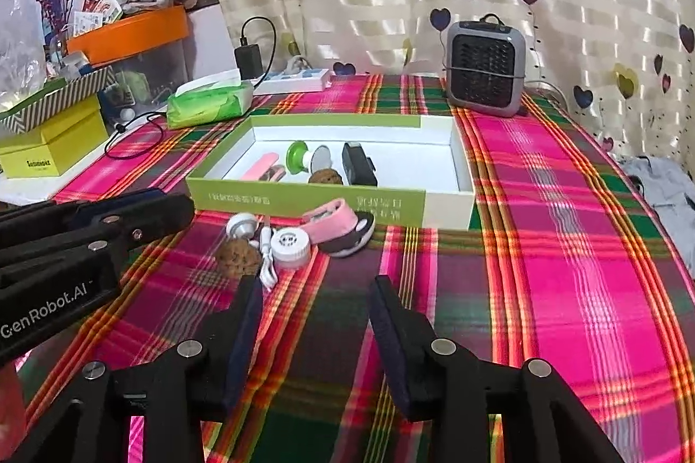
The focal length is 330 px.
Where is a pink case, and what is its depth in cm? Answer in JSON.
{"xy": [334, 220], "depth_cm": 22.6}
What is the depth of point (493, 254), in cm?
21.6
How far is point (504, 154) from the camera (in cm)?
33.0
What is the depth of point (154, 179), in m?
0.378
